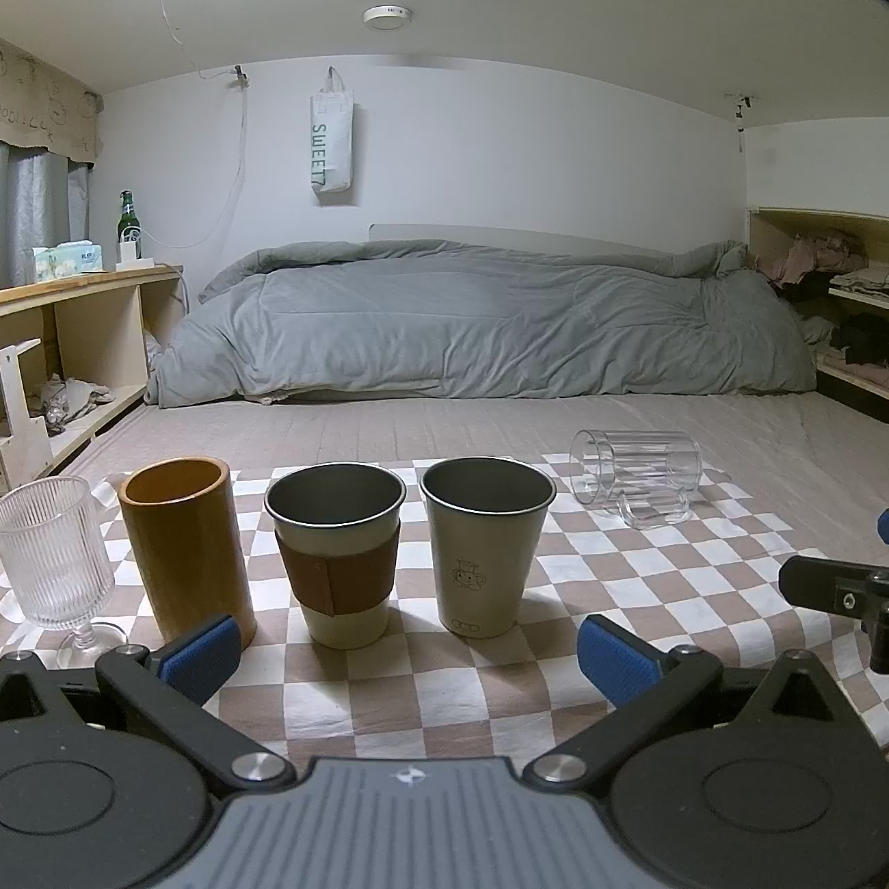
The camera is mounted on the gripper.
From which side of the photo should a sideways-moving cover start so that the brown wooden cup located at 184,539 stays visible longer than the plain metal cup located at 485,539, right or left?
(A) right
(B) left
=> A
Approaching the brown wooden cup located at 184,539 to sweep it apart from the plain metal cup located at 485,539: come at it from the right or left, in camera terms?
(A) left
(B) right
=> B
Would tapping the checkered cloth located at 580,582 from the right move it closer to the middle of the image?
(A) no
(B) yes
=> B
